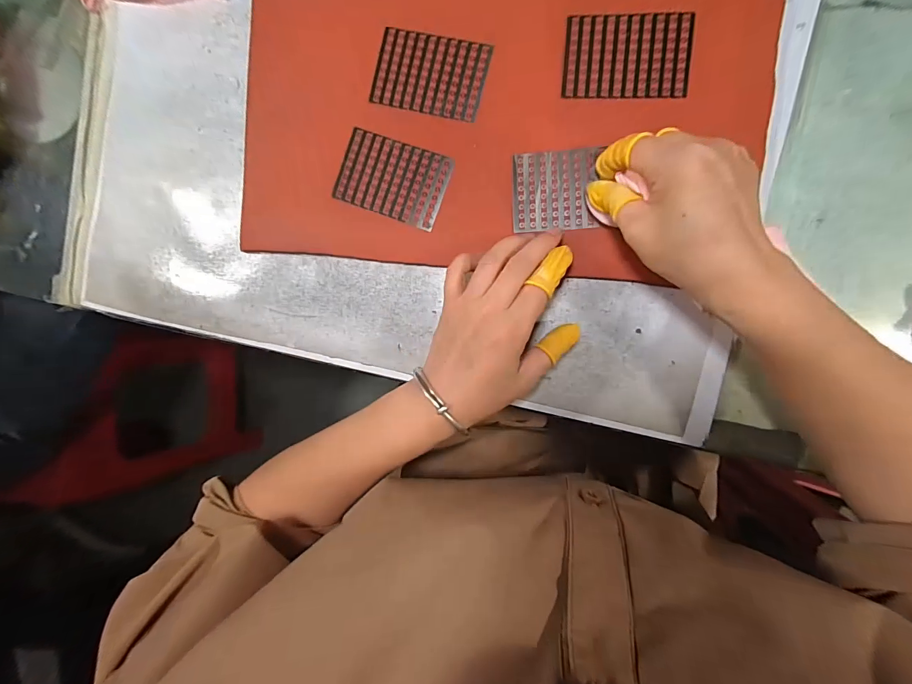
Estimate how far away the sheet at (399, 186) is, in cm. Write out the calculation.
Opposite edges: (341, 162), (443, 198)
True span ~ 8.3 cm
Span in pixels = sqrt((443 - 341)**2 + (198 - 162)**2) = 108 px
Focal length ~ 390 px
Distance = focal length * true span / span in pixels = 390 * 8.3 / 108 = 30.0 cm
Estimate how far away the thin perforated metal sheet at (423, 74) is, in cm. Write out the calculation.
Opposite edges: (376, 63), (484, 84)
True span ~ 8.2 cm
Span in pixels = sqrt((484 - 376)**2 + (84 - 63)**2) = 110 px
Distance = focal length * true span / span in pixels = 390 * 8.2 / 110 = 29.1 cm
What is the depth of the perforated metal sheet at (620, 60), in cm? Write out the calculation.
Opposite edges: (564, 53), (692, 53)
True span ~ 9.0 cm
Span in pixels = 692 - 564 = 128 px
Distance = focal length * true span / span in pixels = 390 * 9.0 / 128 = 27.4 cm
